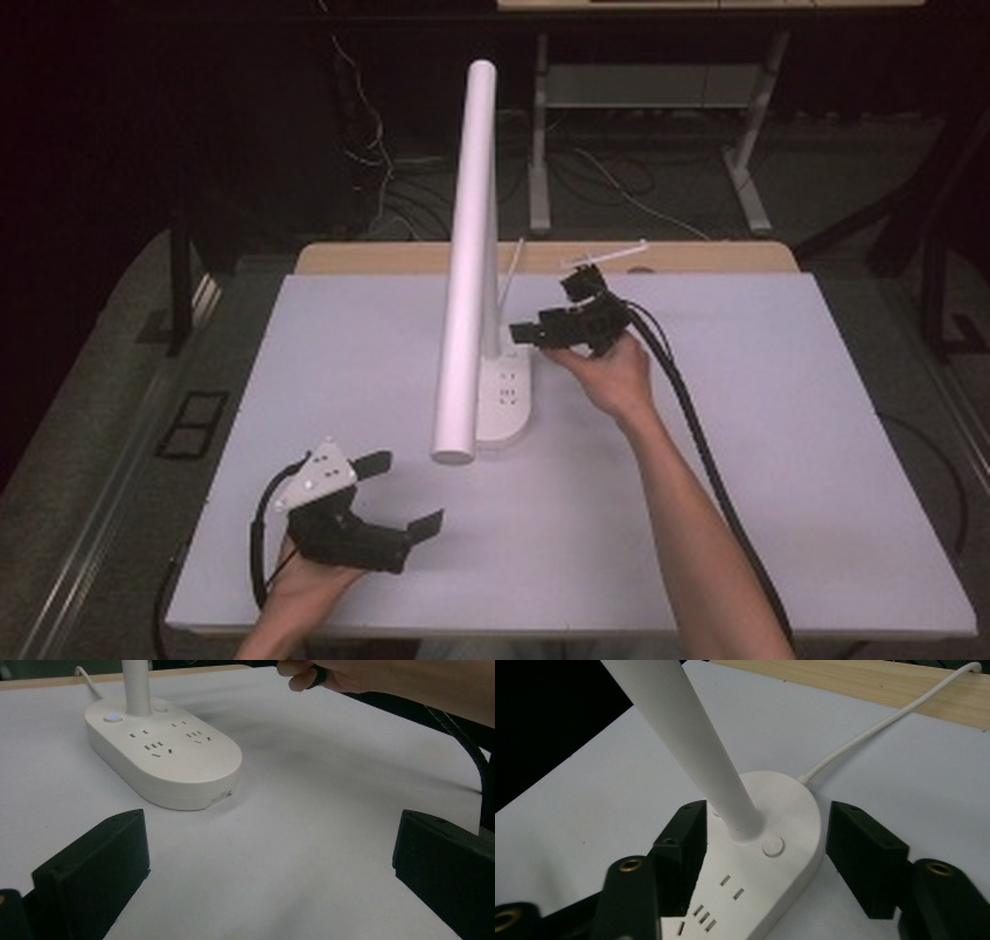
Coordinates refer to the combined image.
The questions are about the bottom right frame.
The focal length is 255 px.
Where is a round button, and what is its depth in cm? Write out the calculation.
Location: (773, 847)
Edges: (765, 854), (781, 838)
Size in pixels = √((781 - 765)² + (854 - 838)²) = 23 px
Physical size ≈ 1.4 cm
Depth = focal length · physical size / size in pixels = 255 · 1.4 / 23 = 15.5 cm
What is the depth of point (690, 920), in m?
0.156
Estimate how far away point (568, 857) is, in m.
0.264
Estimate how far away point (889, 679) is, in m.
0.276
